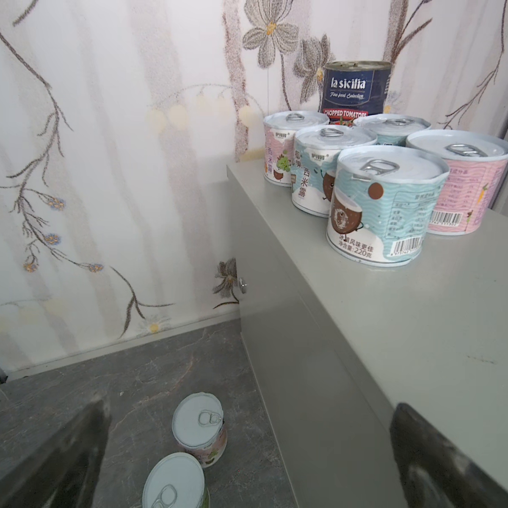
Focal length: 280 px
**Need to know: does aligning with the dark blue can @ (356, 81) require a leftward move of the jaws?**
no

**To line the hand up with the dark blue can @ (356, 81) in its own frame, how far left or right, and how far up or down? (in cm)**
12.1 centimetres right; 10.3 centimetres up

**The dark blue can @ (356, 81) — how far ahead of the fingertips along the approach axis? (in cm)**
28.9 centimetres

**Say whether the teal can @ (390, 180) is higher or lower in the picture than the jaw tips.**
higher

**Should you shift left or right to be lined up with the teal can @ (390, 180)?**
right

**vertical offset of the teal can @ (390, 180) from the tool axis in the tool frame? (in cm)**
4.4 centimetres up

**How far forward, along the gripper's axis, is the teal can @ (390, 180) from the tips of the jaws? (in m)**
0.116 metres

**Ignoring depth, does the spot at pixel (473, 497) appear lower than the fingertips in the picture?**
yes

